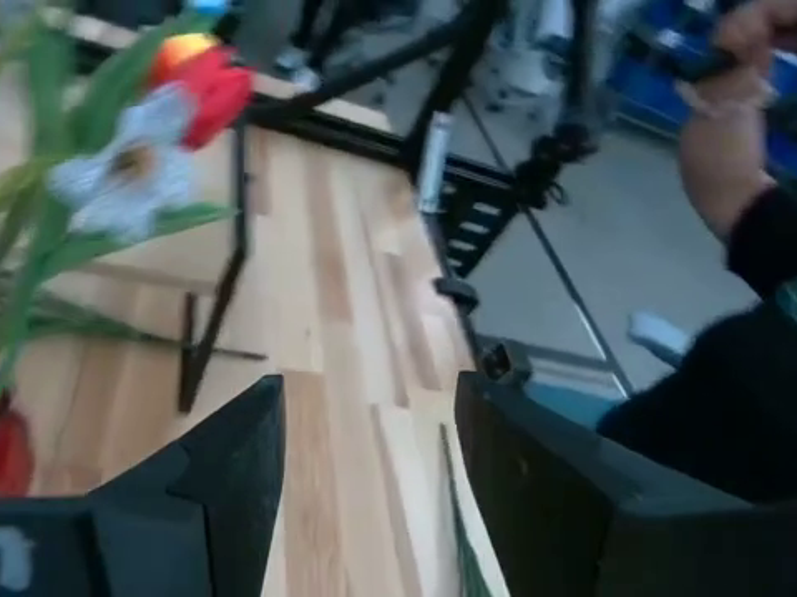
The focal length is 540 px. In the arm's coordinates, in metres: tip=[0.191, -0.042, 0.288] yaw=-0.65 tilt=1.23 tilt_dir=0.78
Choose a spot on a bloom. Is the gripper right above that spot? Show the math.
Bloom: at (130, 181)
Going straight down, the gripper lands: below the image
Offset right in the image: about -0.080 m
Offset up in the image: about 0.136 m
Image right, in the arm's axes = (cos(yaw), sin(yaw)) = (cos(-0.65), sin(-0.65)) = (0.796, -0.605)
Image up, in the arm's axes = (-sin(yaw), cos(yaw)) = (0.605, 0.796)
Move = offset right * image right + offset up * image up = -0.080 * (0.796, -0.605) + 0.136 * (0.605, 0.796) = (0.019, 0.157) m
New position = tip + move = (0.191, -0.042) + (0.019, 0.157) = (0.210, 0.115) m
Distance to move = sqrt(0.019^2 + 0.157^2) = 0.158 m
Lined up (within 0.02 m)? 0.158 >= 0.02, so no
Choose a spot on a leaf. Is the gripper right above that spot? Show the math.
Leaf: at (85, 247)
Going straight down, the gripper lands: below the image
Offset right in the image: about -0.093 m
Offset up in the image: about 0.131 m
Image right, in the arm's axes = (cos(yaw), sin(yaw)) = (cos(-0.65), sin(-0.65)) = (0.796, -0.605)
Image up, in the arm's axes = (-sin(yaw), cos(yaw)) = (0.605, 0.796)
Move = offset right * image right + offset up * image up = -0.093 * (0.796, -0.605) + 0.131 * (0.605, 0.796) = (0.005, 0.161) m
New position = tip + move = (0.191, -0.042) + (0.005, 0.161) = (0.196, 0.119) m
Distance to move = sqrt(0.005^2 + 0.161^2) = 0.161 m
Lined up (within 0.02 m)? 0.161 >= 0.02, so no
